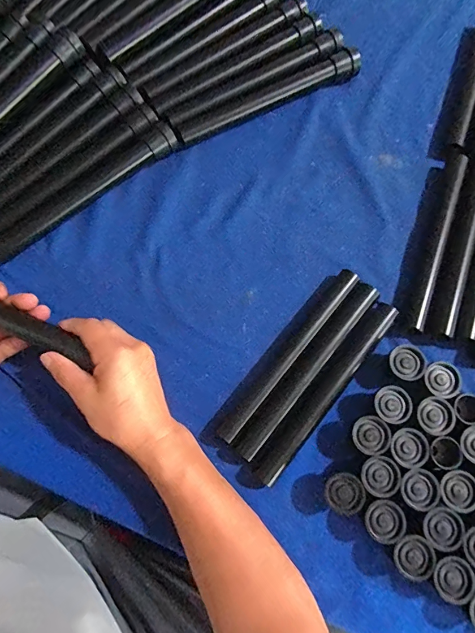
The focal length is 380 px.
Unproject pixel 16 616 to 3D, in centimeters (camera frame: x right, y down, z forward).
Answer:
(-15.6, 21.3, 26.8)

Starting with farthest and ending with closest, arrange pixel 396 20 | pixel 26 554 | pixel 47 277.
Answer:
pixel 396 20 > pixel 47 277 > pixel 26 554

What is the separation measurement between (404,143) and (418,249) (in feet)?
0.488

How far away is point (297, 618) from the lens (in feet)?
0.926

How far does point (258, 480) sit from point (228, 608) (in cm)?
10.1

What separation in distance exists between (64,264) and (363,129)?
15.80 inches

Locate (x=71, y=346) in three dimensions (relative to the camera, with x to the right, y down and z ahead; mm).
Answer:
(-162, 29, 370)

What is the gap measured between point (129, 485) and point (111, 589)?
5.47 inches

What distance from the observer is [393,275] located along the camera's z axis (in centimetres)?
42.1

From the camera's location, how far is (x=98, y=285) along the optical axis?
42.9 centimetres

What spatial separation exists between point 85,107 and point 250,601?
54.2cm

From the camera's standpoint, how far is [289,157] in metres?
0.468

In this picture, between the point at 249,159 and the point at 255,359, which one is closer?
the point at 255,359

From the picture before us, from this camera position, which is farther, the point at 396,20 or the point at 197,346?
the point at 396,20

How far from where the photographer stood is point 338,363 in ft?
1.269

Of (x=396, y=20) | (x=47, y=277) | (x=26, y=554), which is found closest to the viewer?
(x=26, y=554)

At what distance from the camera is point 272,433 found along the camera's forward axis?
0.370m

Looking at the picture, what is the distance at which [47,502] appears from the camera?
17.93 inches

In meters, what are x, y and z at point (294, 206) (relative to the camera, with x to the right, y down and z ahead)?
(0.069, -0.133, 0.455)

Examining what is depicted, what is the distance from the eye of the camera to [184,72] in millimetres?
477

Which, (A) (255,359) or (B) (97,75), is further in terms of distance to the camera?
(B) (97,75)

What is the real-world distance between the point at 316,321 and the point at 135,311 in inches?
7.77

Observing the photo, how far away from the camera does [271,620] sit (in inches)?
11.23
